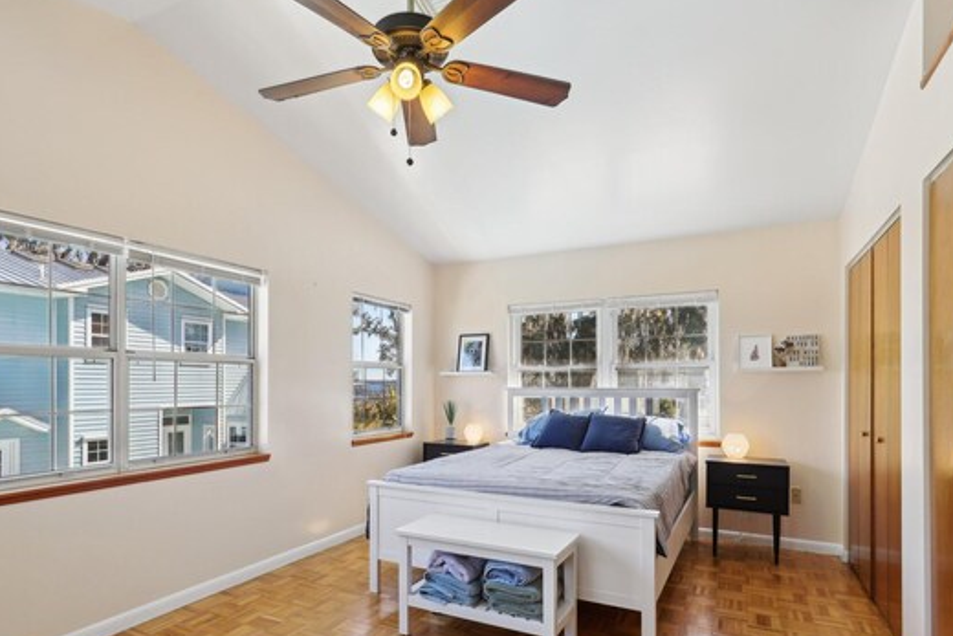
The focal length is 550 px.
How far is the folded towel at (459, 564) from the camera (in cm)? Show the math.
Endpoints: (429, 560), (482, 573)
Actual size ~ 26.7 cm
Size in pixels = sqrt((482 - 429)**2 + (573 - 560)**2) = 55 px
Distance = focal length * actual size / size in pixels = 550 * 26.7 / 55 = 267.0 cm
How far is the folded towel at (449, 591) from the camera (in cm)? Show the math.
Endpoints: (419, 585), (481, 593)
Actual size ~ 30.4 cm
Size in pixels = sqrt((481 - 419)**2 + (593 - 585)**2) = 63 px
Distance = focal length * actual size / size in pixels = 550 * 30.4 / 63 = 265.4 cm
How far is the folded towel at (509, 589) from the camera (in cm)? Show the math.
Endpoints: (483, 591), (542, 589)
Actual size ~ 27.0 cm
Size in pixels = sqrt((542 - 483)**2 + (591 - 589)**2) = 59 px
Distance = focal length * actual size / size in pixels = 550 * 27.0 / 59 = 251.7 cm
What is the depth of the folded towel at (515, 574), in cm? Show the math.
Endpoints: (483, 569), (540, 577)
Actual size ~ 26.8 cm
Size in pixels = sqrt((540 - 483)**2 + (577 - 569)**2) = 58 px
Distance = focal length * actual size / size in pixels = 550 * 26.8 / 58 = 254.1 cm
